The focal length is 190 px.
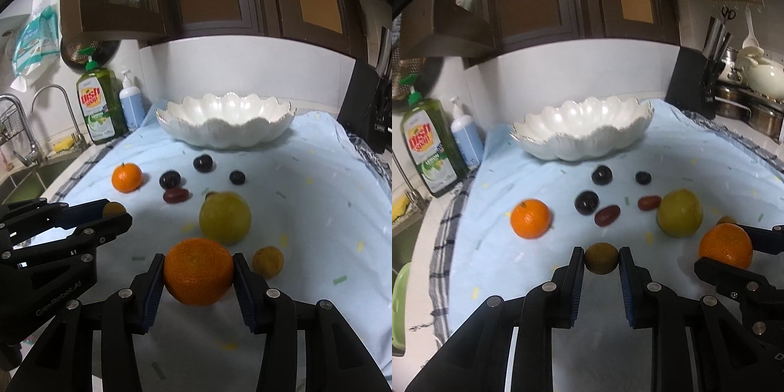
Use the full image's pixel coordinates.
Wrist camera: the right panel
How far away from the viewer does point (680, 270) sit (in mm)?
143

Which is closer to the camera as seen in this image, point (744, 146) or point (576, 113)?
point (744, 146)

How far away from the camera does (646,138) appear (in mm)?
355

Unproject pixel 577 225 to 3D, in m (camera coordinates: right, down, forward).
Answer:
(-0.013, 0.033, 0.207)

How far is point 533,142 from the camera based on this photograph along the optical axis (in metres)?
0.264

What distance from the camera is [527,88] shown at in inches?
15.92

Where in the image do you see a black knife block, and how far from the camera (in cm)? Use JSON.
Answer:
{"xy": [691, 87], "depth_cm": 41.5}

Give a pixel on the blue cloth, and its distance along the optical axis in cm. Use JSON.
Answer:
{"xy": [507, 247], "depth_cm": 19.3}

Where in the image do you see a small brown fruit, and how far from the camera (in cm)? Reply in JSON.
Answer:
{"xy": [601, 258], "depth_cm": 11.0}

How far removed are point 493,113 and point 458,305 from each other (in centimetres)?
43.5

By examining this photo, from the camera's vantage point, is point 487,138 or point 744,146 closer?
point 744,146

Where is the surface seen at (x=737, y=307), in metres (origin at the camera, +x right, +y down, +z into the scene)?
(0.126, 0.094, 0.096)

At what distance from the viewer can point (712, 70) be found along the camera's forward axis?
0.331 m

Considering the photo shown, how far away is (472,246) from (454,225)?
0.251 ft

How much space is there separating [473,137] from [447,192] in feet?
0.458

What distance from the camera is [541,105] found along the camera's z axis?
44.8 centimetres

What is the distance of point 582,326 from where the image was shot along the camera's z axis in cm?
12.0

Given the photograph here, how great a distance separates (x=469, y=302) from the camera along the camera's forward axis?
13.9cm

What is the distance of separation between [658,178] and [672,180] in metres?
0.022

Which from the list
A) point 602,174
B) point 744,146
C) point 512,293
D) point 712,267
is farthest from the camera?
point 744,146
